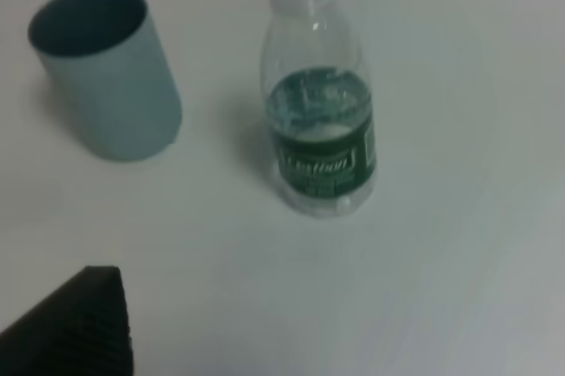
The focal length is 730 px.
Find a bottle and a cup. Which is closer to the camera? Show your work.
Bottle: at (317, 92), depth ≈ 36.7 cm
Cup: at (92, 36), depth ≈ 46.6 cm
Depths: 36.7 < 46.6
Closer to the camera: bottle
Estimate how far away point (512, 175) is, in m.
0.469
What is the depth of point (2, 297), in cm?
42.3
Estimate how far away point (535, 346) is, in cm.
38.8
